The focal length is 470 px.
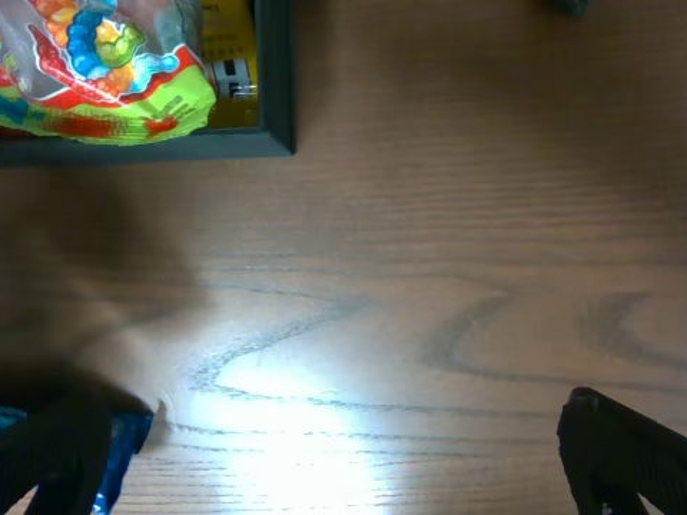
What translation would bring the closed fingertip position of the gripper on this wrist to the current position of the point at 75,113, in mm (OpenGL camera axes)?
(-104, 92, -85)

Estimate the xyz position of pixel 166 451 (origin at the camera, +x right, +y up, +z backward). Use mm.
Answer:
(-109, -120, -283)

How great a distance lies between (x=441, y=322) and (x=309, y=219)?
0.097 metres

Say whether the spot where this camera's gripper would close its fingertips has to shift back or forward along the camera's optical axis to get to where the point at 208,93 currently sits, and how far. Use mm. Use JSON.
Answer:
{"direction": "forward", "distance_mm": 81}

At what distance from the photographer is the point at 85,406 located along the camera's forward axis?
86mm

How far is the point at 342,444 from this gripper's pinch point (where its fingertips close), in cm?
20.1

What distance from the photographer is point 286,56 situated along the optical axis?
250 mm

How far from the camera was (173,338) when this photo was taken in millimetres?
276

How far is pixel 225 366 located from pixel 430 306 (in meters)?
0.127

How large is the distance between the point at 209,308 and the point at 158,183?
0.259ft

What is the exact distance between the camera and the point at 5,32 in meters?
0.177

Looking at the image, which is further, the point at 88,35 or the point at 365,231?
the point at 365,231

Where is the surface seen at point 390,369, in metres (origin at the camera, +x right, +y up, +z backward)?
(0.027, -0.066, -0.275)

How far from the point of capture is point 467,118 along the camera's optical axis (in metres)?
0.261

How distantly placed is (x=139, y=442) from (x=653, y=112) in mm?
348

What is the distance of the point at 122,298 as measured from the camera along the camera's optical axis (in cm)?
27.5

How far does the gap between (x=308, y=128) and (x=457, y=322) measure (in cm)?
14.1

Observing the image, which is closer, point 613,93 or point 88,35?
point 88,35

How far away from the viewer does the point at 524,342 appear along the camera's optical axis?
0.272 m

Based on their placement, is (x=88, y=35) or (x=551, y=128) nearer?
(x=88, y=35)

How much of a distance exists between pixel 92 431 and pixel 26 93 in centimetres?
14.9

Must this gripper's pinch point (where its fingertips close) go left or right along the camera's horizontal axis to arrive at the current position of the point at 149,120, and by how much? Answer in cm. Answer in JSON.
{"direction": "left", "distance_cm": 7.3}

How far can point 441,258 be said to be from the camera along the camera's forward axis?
269 millimetres

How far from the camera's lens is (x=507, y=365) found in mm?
273

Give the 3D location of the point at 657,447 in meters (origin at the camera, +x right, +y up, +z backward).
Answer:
(0.047, -0.028, -0.070)
